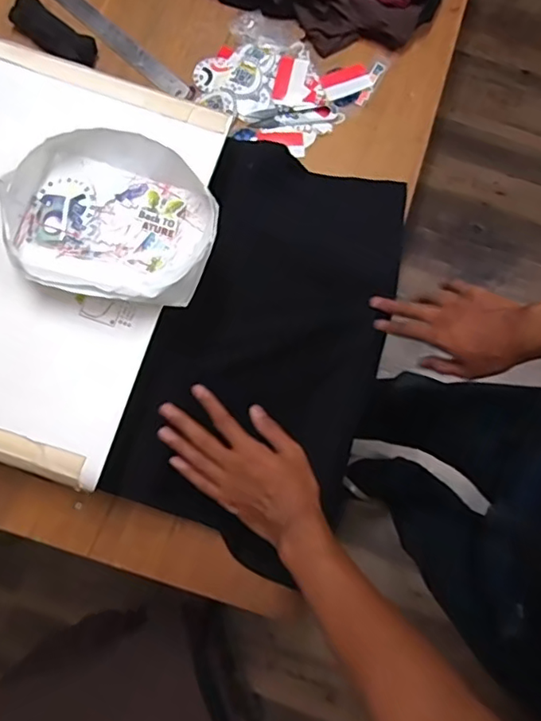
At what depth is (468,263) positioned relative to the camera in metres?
1.551

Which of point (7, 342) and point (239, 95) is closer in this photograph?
point (7, 342)

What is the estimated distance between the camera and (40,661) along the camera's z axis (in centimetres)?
90.4

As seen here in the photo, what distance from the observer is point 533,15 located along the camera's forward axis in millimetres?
1677

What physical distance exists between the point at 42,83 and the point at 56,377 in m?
0.307

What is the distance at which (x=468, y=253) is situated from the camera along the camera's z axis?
1547mm

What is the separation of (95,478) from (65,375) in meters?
0.101

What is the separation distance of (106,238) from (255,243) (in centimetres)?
21.5

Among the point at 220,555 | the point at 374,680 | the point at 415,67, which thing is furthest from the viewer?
the point at 415,67

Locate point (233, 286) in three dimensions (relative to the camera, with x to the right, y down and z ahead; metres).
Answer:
(-0.047, -0.094, 0.719)

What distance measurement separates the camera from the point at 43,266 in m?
0.537

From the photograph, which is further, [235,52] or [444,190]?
[444,190]

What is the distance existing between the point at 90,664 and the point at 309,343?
0.600 m

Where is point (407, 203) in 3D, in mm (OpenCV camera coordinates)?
(182, -208, 750)

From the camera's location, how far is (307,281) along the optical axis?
0.729m

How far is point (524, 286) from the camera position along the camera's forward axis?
1543 mm

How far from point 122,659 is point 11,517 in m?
0.365

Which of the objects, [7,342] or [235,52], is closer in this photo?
[7,342]

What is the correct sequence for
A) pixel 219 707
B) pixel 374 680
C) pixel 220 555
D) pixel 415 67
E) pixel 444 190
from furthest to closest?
pixel 444 190
pixel 219 707
pixel 415 67
pixel 220 555
pixel 374 680

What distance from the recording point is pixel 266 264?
0.715m

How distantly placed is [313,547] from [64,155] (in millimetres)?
446

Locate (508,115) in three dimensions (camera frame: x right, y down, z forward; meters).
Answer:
(0.685, -0.706, 1.618)

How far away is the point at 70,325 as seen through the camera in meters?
0.544
